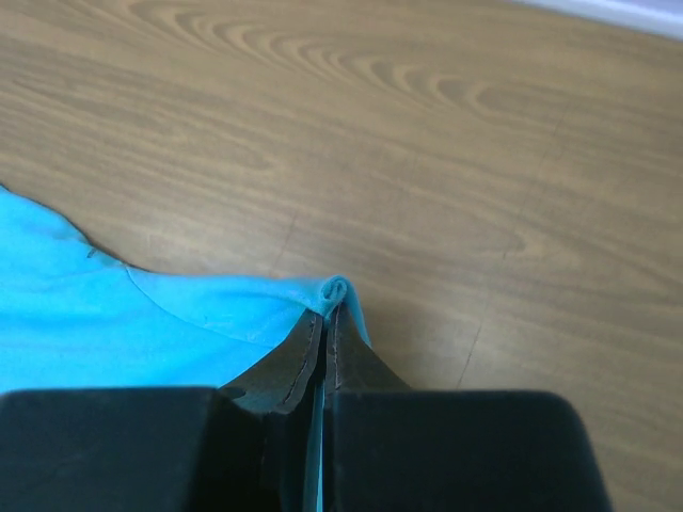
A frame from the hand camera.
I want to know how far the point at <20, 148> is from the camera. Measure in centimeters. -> 28.1 cm
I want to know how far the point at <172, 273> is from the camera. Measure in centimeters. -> 25.3 cm
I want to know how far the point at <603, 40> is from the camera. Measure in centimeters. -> 23.5 cm
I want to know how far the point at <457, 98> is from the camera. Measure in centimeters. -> 24.2 cm
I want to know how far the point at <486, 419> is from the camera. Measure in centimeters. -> 3.2 cm
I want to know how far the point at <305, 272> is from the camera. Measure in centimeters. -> 24.1 cm
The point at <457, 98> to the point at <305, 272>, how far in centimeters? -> 13.3 cm
